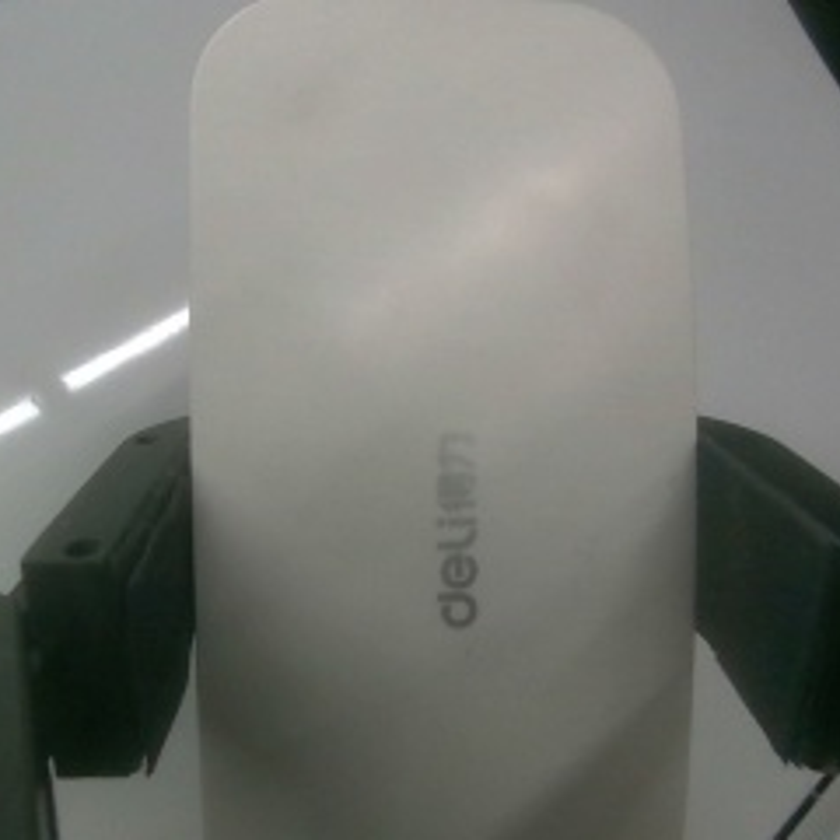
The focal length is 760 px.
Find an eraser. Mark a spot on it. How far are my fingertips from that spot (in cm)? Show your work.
Where the fingertips would meet: at (432, 470), depth: about 11.4 cm
Eraser: at (439, 421), depth: about 8.7 cm
Forward = object depth - fingertip depth = 8.7 - 11.4 = -2.7 cm
Right of the fingertips: about -0.1 cm
Down from the fingertips: about -0.7 cm
Total distance = sqrt(forward^2 + right^2 + down^2) = sqrt((-2.7)^2 + (-0.1)^2 + (-0.7)^2) = 2.8 cm
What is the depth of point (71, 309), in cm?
17.2
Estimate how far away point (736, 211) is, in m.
0.251
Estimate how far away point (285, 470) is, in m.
0.087
